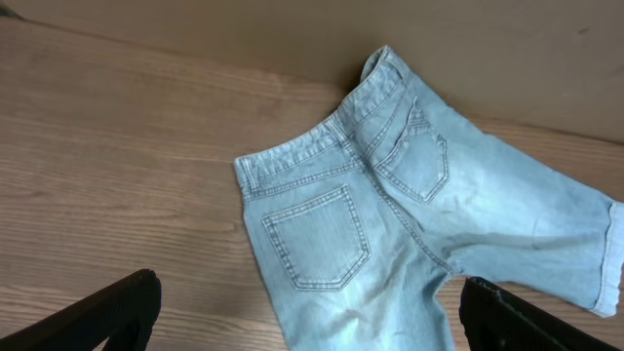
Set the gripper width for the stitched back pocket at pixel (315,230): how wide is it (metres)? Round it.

around 0.13 m

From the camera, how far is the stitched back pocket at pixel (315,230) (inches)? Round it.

around 18 in

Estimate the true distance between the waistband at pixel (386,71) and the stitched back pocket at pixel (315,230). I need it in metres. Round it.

around 0.24 m

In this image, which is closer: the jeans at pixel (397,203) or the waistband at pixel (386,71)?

the waistband

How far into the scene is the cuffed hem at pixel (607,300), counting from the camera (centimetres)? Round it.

around 50 cm

